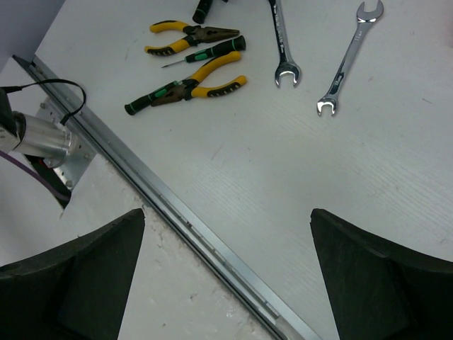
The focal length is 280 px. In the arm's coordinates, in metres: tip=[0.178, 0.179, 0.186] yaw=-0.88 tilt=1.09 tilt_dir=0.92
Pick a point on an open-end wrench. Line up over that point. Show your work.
Open-end wrench: pixel (365, 18)
Spot straight below the gripper: (297, 222)
Error right in the image ~ 0.098 m
Error up in the image ~ 0.238 m
Image right, in the arm's axes = (cos(yaw), sin(yaw)) = (cos(-0.88), sin(-0.88)) = (0.637, -0.771)
Image up, in the arm's axes = (-sin(yaw), cos(yaw)) = (0.771, 0.637)
Move = error right * image right + error up * image up = 0.098 * (0.637, -0.771) + 0.238 * (0.771, 0.637) = (0.246, 0.076) m
Goal = tip + move = (0.178, 0.179) + (0.246, 0.076) = (0.424, 0.255) m
Distance to move = sqrt(0.246**2 + 0.076**2) = 0.257 m
Lined up to begin with (within 0.02 m)? 0.257 >= 0.02, so no
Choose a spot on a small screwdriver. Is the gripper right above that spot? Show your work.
Small screwdriver: pixel (236, 44)
Spot straight below the gripper: (297, 222)
Error right in the image ~ -0.064 m
Error up in the image ~ 0.244 m
Image right, in the arm's axes = (cos(yaw), sin(yaw)) = (cos(-0.88), sin(-0.88)) = (0.637, -0.771)
Image up, in the arm's axes = (-sin(yaw), cos(yaw)) = (0.771, 0.637)
Move = error right * image right + error up * image up = -0.064 * (0.637, -0.771) + 0.244 * (0.771, 0.637) = (0.147, 0.205) m
Goal = tip + move = (0.178, 0.179) + (0.147, 0.205) = (0.325, 0.384) m
Distance to move = sqrt(0.147**2 + 0.205**2) = 0.252 m
Lined up (within 0.02 m)? 0.252 >= 0.02, so no
